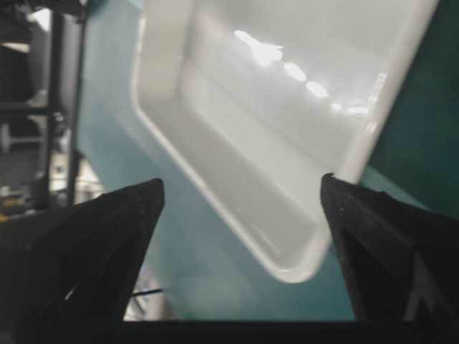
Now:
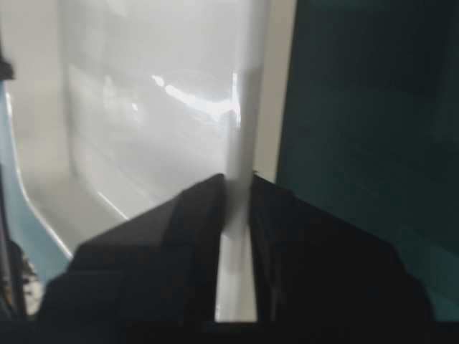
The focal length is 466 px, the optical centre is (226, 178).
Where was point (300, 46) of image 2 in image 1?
[435, 28]
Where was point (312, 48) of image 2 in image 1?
[445, 31]
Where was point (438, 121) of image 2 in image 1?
out of view
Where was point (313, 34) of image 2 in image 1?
[448, 21]
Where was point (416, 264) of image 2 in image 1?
out of view
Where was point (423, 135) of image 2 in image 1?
out of view
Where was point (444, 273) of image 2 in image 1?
out of view
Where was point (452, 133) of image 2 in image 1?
out of view
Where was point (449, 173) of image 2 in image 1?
out of view
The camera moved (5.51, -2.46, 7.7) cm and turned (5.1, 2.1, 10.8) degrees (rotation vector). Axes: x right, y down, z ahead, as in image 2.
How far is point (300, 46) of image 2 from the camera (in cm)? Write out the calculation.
Same point in image 1: (435, 28)
Lens distortion: small
Without the rotation = (435, 28) rotated by (-5.1, -2.1, -10.8) degrees = (383, 41)
Shift in x = 383 − 300 = 83 px
Pixels from centre = 383 − 226 = 157 px
Depth = (focal length × move right − pixels from centre × move ahead) ÷ shift = (466 × 5.51 − 157 × 7.7) ÷ 83 = (2567.66 − 1208.9) ÷ 83 = 1358.76 ÷ 83 = 16.4 cm
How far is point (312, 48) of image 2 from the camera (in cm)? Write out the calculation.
Same point in image 1: (445, 31)
Lens distortion: small
Without the rotation = (445, 31) rotated by (-5.1, -2.1, -10.8) degrees = (393, 42)
Shift in x = 393 − 312 = 81 px
Pixels from centre = 393 − 226 = 167 px
Depth = (focal length × move right − pixels from centre × move ahead) ÷ shift = (466 × 5.51 − 167 × 7.7) ÷ 81 = (2567.66 − 1285.9) ÷ 81 = 1281.76 ÷ 81 = 15.8 cm
